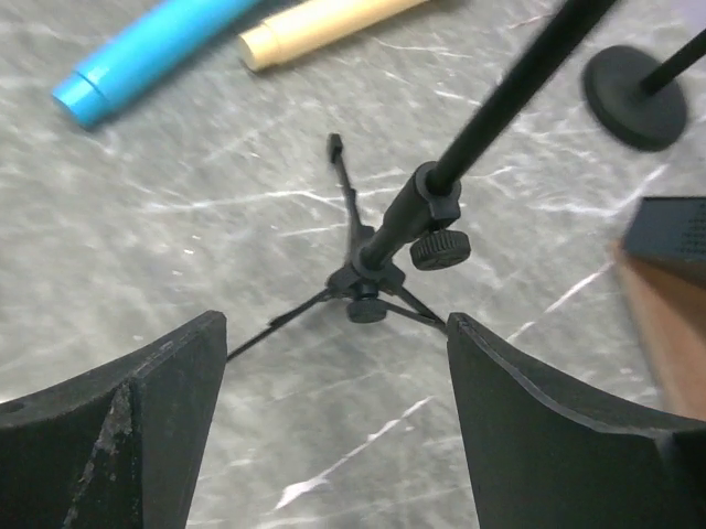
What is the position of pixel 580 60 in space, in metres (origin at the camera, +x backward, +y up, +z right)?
(-0.451, 0.195, 0.216)

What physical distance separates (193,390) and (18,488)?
0.060 meters

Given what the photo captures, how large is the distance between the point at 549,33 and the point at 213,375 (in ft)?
0.410

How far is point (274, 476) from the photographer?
0.273m

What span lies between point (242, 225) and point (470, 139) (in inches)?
8.02

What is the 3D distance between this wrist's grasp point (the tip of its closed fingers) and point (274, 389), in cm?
15.6

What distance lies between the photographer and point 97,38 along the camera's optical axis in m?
0.332

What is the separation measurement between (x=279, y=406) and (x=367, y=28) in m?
0.308

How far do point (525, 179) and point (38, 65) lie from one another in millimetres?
364

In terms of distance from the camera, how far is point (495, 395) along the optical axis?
3.81 inches

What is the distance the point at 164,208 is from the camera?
0.307 m

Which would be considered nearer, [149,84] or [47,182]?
[47,182]

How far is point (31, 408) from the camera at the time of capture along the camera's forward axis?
0.076 metres

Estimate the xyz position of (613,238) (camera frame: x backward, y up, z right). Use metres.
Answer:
(-0.392, 0.021, 0.215)

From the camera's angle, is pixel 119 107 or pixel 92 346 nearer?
pixel 92 346

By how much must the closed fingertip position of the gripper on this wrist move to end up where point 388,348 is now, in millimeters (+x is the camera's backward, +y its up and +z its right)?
(-165, -37, 29)

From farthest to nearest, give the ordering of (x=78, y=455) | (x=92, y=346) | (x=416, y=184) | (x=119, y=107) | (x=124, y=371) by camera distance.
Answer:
1. (x=119, y=107)
2. (x=92, y=346)
3. (x=416, y=184)
4. (x=124, y=371)
5. (x=78, y=455)

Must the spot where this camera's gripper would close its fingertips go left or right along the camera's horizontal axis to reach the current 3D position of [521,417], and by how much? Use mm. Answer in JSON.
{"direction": "right", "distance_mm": 35}

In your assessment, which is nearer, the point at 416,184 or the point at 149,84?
the point at 416,184

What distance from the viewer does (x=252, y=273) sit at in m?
0.308

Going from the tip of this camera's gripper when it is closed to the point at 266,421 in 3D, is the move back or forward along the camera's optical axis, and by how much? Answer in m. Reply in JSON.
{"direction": "forward", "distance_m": 0.133}

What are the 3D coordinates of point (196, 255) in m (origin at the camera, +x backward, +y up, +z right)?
(-0.303, 0.006, -0.099)

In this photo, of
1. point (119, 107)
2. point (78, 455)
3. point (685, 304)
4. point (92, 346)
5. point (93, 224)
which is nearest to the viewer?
point (78, 455)

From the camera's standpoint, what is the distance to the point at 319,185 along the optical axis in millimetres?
339

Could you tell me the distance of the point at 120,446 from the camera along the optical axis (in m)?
0.085

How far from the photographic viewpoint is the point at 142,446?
0.093 m

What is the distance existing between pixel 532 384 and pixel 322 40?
337 mm
